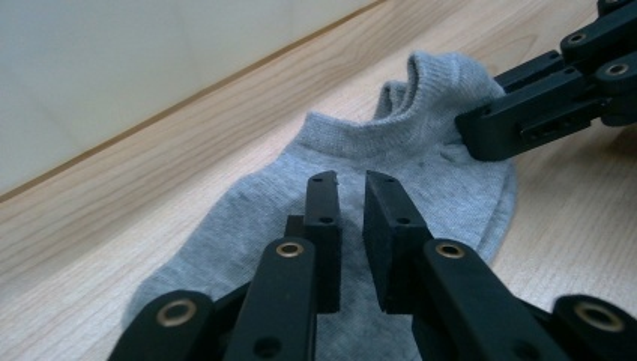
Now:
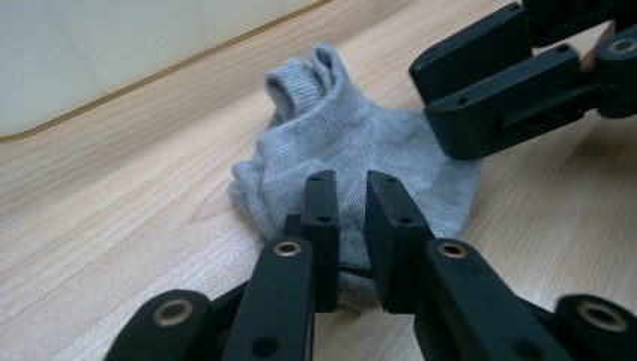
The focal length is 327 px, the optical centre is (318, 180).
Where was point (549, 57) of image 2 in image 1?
moved
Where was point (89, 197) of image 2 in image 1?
[60, 285]
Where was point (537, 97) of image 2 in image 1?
moved
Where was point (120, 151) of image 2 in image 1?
[100, 222]
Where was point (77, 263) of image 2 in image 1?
out of view
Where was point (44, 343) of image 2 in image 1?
out of view
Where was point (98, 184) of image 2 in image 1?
[72, 267]
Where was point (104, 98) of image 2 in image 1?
[85, 154]
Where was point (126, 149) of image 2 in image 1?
[107, 220]
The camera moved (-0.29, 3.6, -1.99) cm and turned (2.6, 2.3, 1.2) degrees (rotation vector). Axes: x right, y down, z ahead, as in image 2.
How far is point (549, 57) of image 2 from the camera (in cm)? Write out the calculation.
In image 1: it moved, so can't triangulate
Depth by eye ≈ 9.3 cm
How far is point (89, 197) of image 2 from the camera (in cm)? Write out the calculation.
In image 1: (60, 285)
Lens distortion: small
With the camera's turn undone = (60, 285) rotated by (-2.6, -2.3, -1.2) degrees = (36, 311)
Parallax in y = 311 - 197 = 114 px
Pixels from centre = 311 - 180 = 131 px
Depth = (focal length * move down - pixels from centre * move ahead) / parallax = (327 * 3.6 - 131 * (-1.99)) / 114 = (1177.2 - (-260.69)) / 114 = 1437.89 / 114 = 12.6 cm
